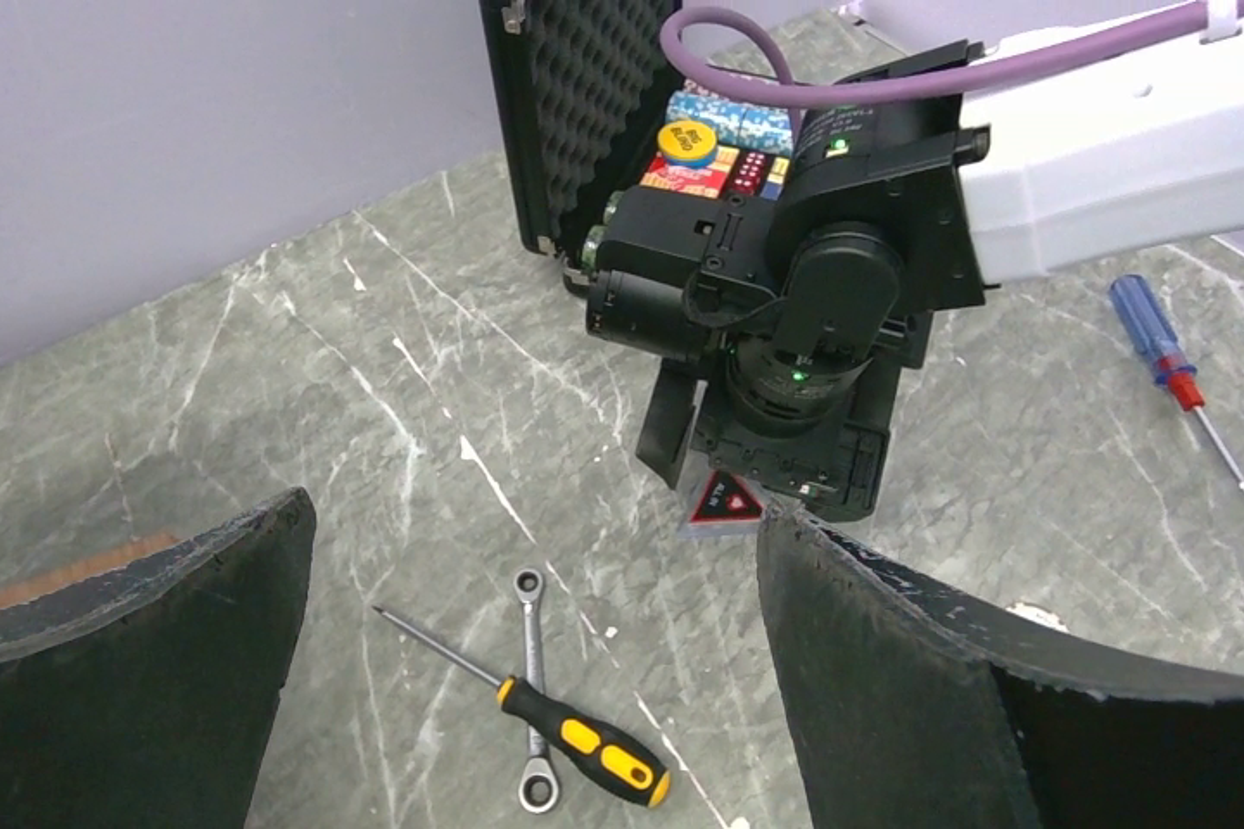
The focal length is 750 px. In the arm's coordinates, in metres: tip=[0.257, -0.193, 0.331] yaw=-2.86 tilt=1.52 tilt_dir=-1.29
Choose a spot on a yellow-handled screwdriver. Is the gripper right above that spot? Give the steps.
Yellow-handled screwdriver: pixel (600, 746)
Where the gripper would land: (577, 792)
Error right in the image ≈ 0.012 m
Error up in the image ≈ 0.017 m
Image right, in the arm's axes = (cos(yaw), sin(yaw)) = (cos(-2.86), sin(-2.86)) = (-0.961, -0.278)
Image up, in the arm's axes = (-sin(yaw), cos(yaw)) = (0.278, -0.961)
Move = error right × image right + error up × image up = 0.012 × (-0.961, -0.278) + 0.017 × (0.278, -0.961) = (-0.007, -0.020) m
New position = tip + move = (0.257, -0.193) + (-0.007, -0.020) = (0.250, -0.213) m
Distance to move = √((-0.007)² + (-0.020)²) = 0.021 m
Lined up (within 0.02 m)? 0.021 ≥ 0.02, so no
